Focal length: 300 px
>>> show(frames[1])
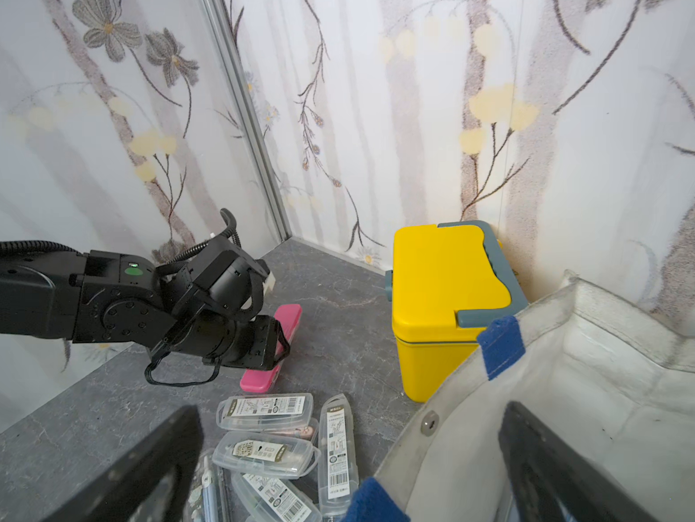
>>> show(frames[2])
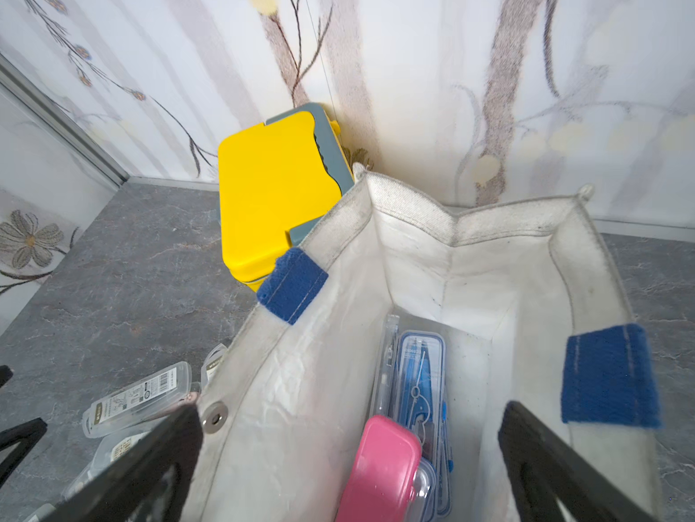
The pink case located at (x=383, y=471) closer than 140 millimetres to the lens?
no

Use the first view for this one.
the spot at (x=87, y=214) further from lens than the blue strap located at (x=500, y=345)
yes

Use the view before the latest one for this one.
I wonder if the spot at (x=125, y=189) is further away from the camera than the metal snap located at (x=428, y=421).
yes

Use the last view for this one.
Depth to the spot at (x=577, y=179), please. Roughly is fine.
around 364 millimetres

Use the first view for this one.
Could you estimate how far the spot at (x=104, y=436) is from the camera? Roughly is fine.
around 493 millimetres

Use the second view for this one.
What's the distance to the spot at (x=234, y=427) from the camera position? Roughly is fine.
around 171 millimetres

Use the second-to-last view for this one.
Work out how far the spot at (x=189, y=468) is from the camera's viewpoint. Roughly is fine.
around 94 millimetres

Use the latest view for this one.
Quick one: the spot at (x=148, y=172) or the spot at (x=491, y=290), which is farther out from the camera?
the spot at (x=148, y=172)

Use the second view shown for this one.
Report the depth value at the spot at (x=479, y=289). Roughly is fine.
around 237 millimetres

